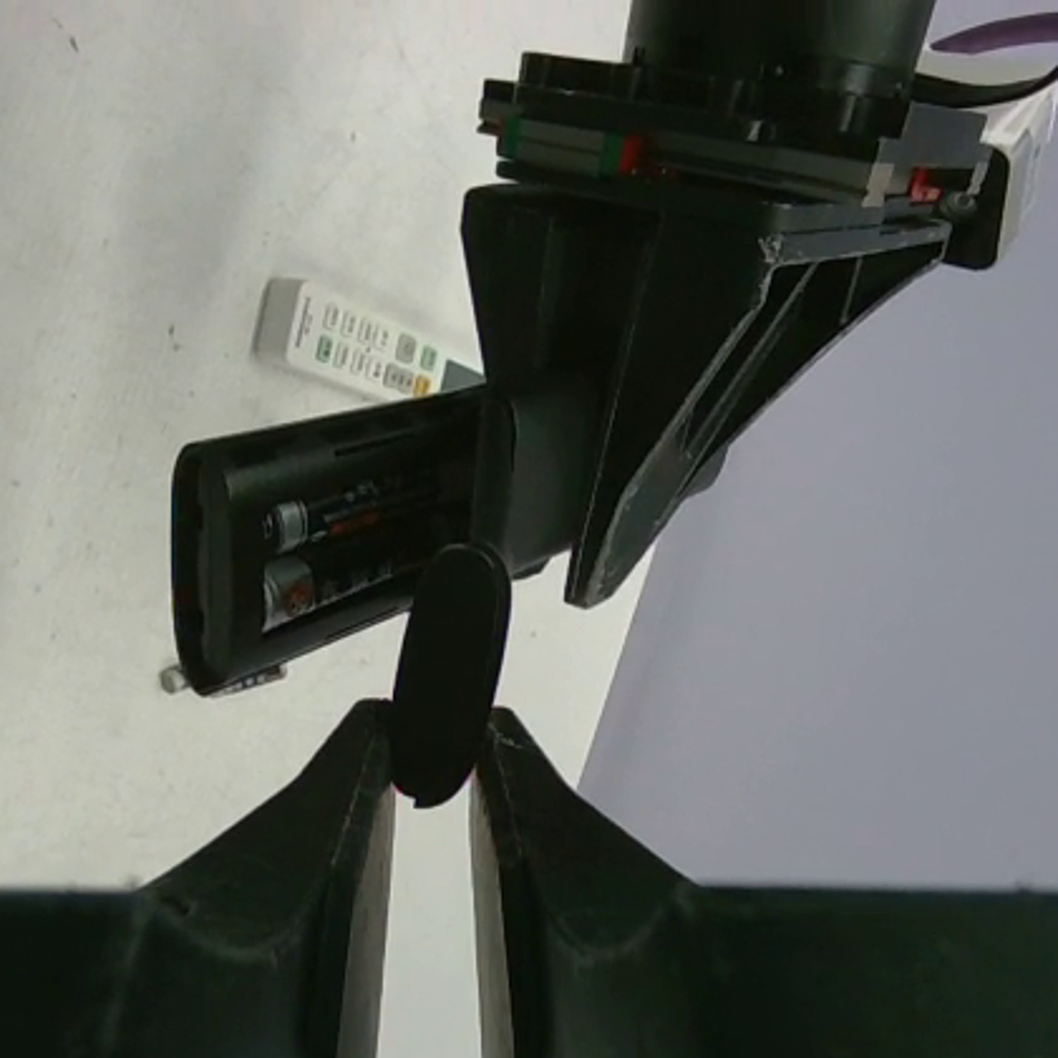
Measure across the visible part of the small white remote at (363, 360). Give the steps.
Real size ≈ 3.5 cm
Opposite edges: (353, 392), (379, 316)
Size in the image = √((379 − 353)² + (392 − 316)²) = 80 px
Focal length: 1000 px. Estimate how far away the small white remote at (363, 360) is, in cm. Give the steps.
Depth = focal length × real size ÷ size in the image = 1000 × 3.5 ÷ 80 = 43.8 cm
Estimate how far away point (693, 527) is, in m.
0.81
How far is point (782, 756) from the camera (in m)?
0.72
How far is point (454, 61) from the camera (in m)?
0.46
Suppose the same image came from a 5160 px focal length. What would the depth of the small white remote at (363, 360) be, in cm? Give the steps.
Depth = focal length × real size ÷ size in the image = 5160 × 3.5 ÷ 80 = 225.8 cm
